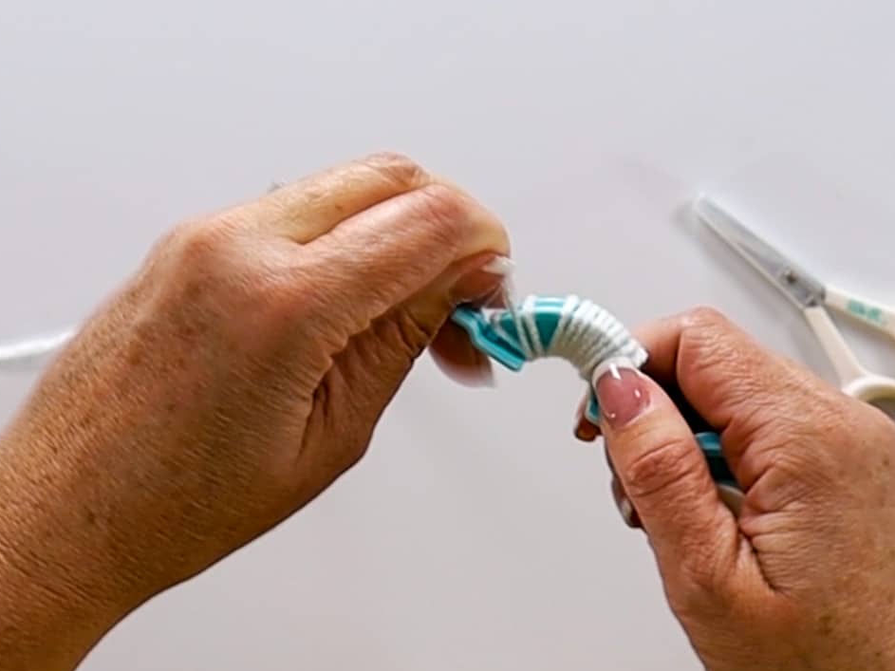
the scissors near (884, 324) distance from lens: 637 mm
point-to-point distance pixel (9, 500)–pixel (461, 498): 184 mm
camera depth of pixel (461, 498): 641 mm
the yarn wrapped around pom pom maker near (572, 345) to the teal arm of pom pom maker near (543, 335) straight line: 8 mm
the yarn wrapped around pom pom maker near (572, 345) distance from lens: 512 mm
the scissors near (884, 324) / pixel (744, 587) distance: 182 mm
